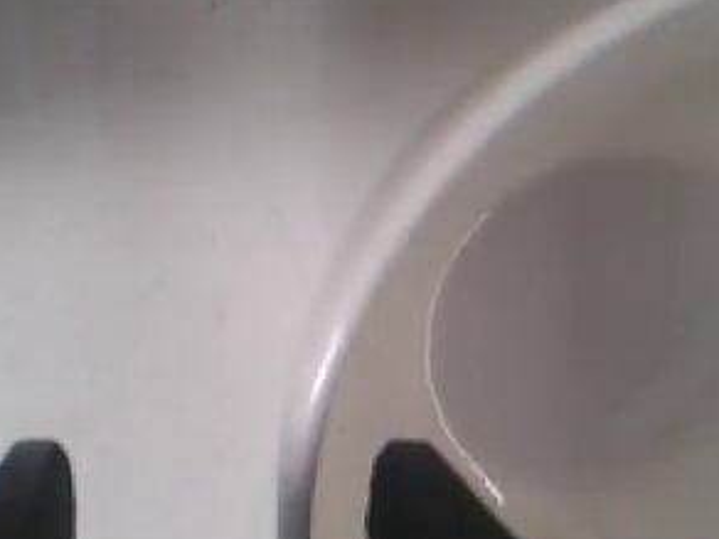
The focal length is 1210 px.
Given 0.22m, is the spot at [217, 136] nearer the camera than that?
yes

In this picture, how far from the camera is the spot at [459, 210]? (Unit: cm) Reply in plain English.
The depth of the spot at [459, 210] is 18cm.

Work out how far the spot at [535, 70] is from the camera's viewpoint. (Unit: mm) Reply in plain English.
The distance between the lens and the spot at [535, 70] is 177mm.

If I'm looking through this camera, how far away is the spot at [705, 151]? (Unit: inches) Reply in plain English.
The spot at [705, 151] lies at roughly 7in from the camera.

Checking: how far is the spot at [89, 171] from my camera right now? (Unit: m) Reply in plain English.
From the viewpoint of this photo, the spot at [89, 171] is 0.16m away.

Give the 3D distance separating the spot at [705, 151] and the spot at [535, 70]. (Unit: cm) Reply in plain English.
The spot at [705, 151] and the spot at [535, 70] sit about 3cm from each other.

